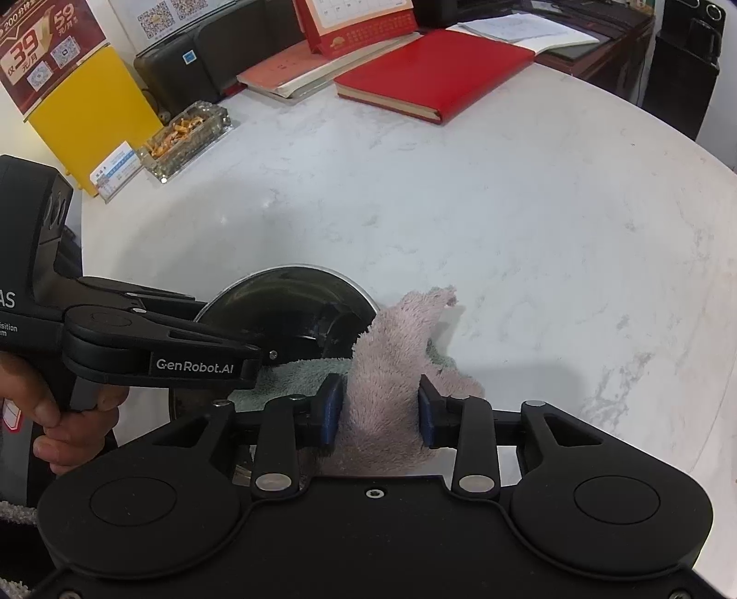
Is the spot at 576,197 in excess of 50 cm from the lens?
no
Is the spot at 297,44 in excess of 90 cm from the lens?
no
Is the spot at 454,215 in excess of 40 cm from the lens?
no
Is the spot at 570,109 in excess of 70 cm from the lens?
no
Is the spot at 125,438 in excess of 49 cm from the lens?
no
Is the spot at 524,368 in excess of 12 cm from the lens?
yes
